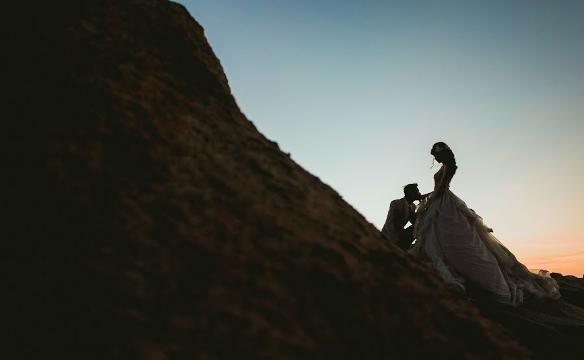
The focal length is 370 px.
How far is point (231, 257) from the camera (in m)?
1.082
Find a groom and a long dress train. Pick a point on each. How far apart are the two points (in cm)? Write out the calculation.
Groom: at (402, 218), depth ≈ 435.4 cm
Long dress train: at (472, 252), depth ≈ 334.7 cm
Difference in the image plane ≈ 39.3 cm
Depth difference = 435.4 - 334.7 = 100.7 cm
Straight-line distance = √(difference in the image plane² + depth difference²) = √(39.3² + 100.7²) = 108.1 cm
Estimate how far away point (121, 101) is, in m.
1.225
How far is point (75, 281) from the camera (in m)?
1.027
